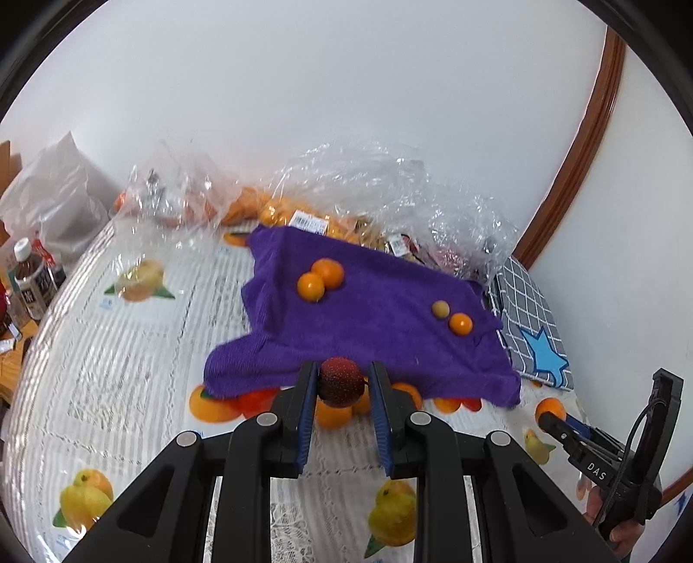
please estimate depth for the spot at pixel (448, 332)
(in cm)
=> Around 36.5 cm
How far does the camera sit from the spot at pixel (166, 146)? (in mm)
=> Around 347 mm
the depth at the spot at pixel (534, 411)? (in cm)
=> Around 31.0 cm
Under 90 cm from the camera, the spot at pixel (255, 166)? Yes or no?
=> Yes
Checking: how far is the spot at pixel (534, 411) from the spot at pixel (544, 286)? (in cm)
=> Around 47.0 cm
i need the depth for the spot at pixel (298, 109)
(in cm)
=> Around 36.6 cm
